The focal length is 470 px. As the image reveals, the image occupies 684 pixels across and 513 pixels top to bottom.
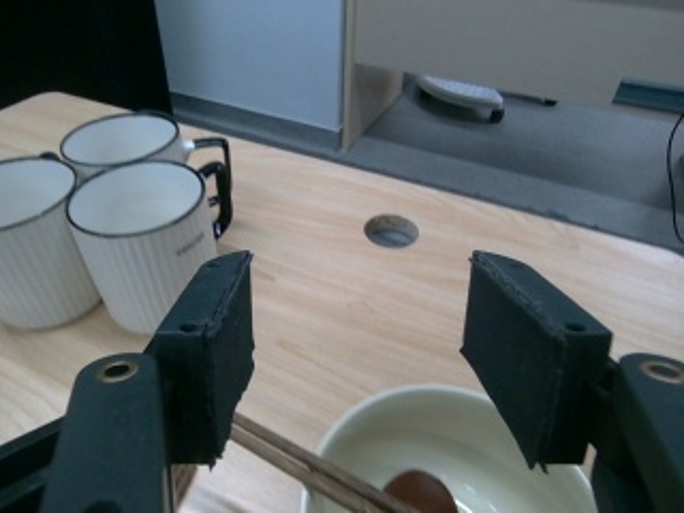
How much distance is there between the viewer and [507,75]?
4.455 feet

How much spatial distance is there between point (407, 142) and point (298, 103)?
44.1 centimetres

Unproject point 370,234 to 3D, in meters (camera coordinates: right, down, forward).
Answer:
(0.026, -0.021, 0.426)

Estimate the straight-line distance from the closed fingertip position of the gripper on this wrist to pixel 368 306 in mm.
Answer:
246

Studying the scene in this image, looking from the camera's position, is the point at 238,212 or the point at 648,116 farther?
the point at 648,116

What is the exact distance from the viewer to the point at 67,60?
1.495m

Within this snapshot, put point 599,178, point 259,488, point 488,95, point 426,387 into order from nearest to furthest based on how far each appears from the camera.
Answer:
1. point 426,387
2. point 259,488
3. point 599,178
4. point 488,95

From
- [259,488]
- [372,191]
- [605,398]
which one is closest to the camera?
[605,398]

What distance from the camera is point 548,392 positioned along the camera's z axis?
7.3cm

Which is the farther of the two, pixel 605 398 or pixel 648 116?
pixel 648 116

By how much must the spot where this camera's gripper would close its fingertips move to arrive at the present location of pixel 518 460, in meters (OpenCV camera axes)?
(0.079, 0.090, 0.108)

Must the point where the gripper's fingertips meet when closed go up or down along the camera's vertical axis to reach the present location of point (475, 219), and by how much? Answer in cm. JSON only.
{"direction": "up", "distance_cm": 4.2}

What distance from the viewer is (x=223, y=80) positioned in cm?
178.5

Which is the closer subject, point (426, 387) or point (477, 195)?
point (426, 387)

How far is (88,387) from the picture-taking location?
0.197 feet

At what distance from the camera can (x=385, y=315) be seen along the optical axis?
13.80 inches

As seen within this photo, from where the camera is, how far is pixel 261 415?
0.285m

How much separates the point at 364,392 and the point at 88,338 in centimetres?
19.8

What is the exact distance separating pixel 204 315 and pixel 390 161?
1.671 meters

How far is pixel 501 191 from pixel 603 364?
159.0cm

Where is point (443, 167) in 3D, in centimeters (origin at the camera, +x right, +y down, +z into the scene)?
(36.0, -31.6, 167.0)

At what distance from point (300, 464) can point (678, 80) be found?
1.411 meters

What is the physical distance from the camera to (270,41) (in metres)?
1.597

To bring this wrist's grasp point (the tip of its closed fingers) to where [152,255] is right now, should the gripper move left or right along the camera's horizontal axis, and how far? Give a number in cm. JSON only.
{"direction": "left", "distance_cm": 11.8}

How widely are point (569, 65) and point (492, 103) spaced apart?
613 millimetres

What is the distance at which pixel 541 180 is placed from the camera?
5.330 ft

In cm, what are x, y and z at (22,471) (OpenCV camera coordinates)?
(-4.3, 2.9, 6.0)
